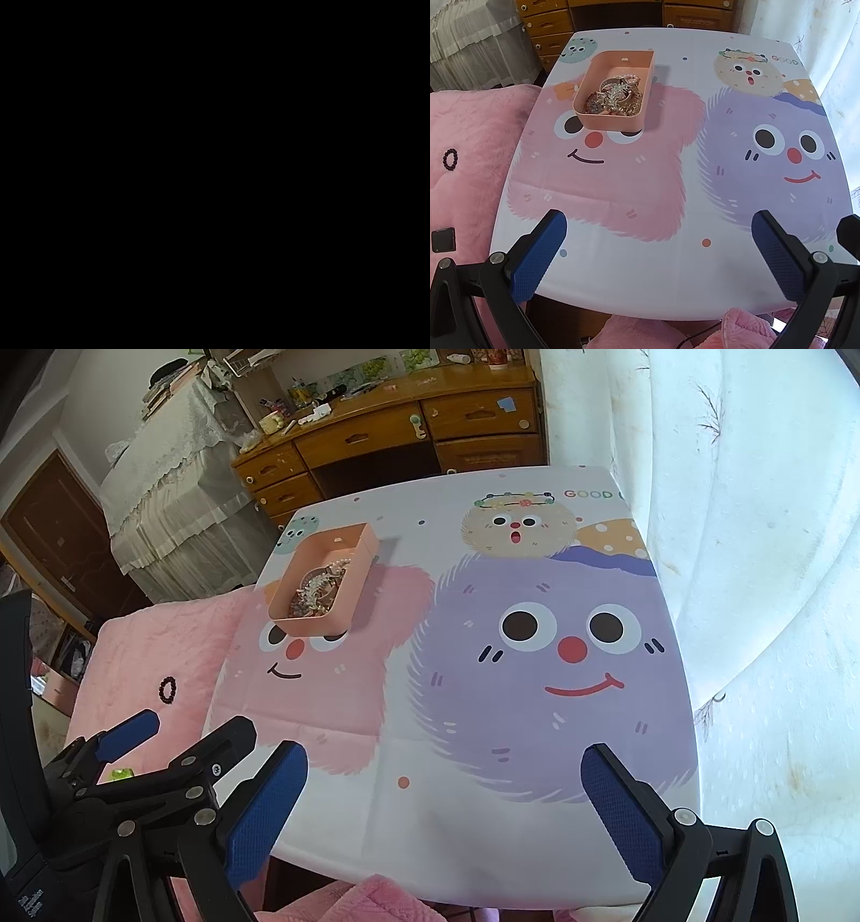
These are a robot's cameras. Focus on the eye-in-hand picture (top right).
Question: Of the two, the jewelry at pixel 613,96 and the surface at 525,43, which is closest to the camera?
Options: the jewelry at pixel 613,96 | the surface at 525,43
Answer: the jewelry at pixel 613,96

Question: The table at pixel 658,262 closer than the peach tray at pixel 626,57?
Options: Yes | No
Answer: Yes

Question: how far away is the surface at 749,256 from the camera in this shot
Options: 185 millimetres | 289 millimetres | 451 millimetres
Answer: 289 millimetres

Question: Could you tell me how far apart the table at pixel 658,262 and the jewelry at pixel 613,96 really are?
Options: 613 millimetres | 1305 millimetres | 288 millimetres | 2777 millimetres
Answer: 288 millimetres

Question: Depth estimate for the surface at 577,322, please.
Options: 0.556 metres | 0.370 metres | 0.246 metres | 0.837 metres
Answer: 0.837 metres

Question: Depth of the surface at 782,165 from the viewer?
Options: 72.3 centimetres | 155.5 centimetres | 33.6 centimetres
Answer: 33.6 centimetres

